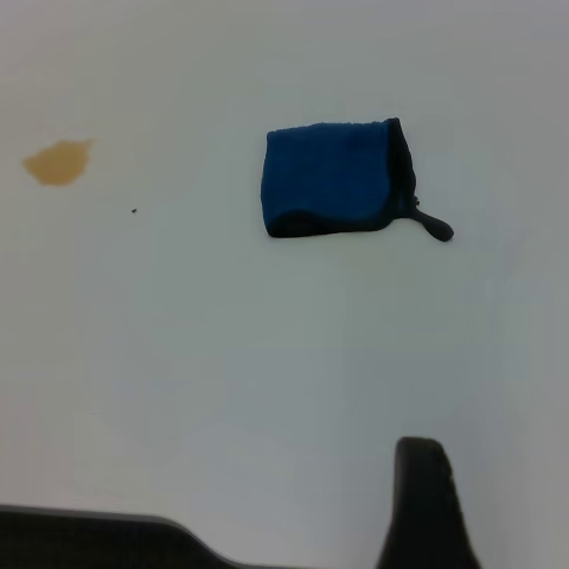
the stain width estimate (centimeters):
5
depth reading for the rag (centimeters):
59
sensor-to-stain distance (centimeters):
64
